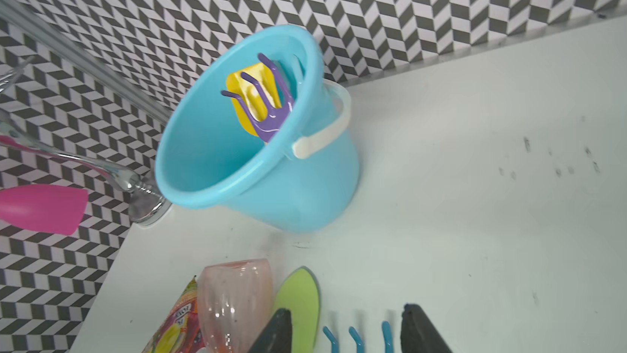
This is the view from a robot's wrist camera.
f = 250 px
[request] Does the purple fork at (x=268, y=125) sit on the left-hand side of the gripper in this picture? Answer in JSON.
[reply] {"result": true}
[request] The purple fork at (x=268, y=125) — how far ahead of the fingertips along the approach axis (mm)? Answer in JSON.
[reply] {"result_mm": 259}
